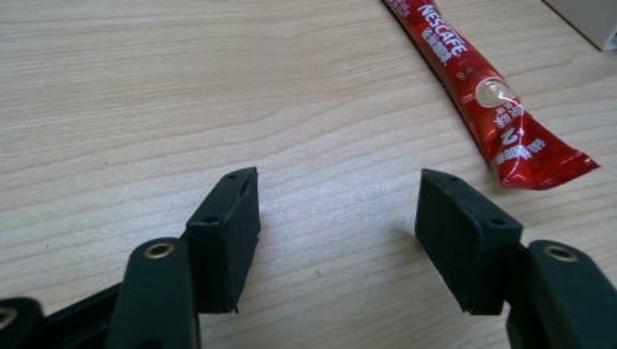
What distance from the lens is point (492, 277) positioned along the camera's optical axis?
68 millimetres

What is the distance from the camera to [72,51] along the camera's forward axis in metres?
0.152

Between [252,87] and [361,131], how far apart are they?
0.177ft

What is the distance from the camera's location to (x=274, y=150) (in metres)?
0.129

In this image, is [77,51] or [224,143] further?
[77,51]

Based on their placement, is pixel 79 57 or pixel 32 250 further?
pixel 79 57

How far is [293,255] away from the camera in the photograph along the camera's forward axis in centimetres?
10.8

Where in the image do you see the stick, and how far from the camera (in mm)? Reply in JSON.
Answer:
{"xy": [485, 93], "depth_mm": 131}

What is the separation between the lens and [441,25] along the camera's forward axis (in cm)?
15.2

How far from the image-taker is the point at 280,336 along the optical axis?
3.75 inches

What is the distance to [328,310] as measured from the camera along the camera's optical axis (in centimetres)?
10.0

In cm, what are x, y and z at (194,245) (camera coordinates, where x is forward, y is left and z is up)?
(6.8, 2.5, -1.5)

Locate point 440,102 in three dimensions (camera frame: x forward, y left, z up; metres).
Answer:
(0.147, -0.061, 0.034)

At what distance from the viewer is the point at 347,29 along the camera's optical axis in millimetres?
170

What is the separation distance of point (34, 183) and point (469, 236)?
146 mm

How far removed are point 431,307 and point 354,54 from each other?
121 mm

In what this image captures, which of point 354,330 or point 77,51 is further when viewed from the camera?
point 77,51

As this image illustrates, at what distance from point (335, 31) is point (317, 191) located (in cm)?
9.7
